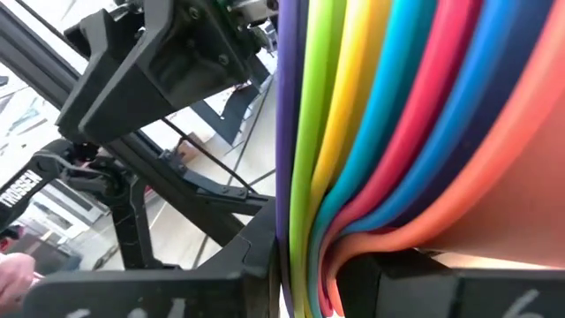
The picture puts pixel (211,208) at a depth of 32.9 centimeters.
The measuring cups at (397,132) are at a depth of 5.8 centimeters.
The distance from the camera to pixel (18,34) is 24.8 centimeters.
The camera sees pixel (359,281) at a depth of 7.3 centimeters.
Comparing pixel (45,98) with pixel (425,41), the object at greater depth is pixel (45,98).
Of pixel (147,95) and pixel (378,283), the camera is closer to pixel (378,283).
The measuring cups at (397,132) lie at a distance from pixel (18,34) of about 33.3 centimeters.
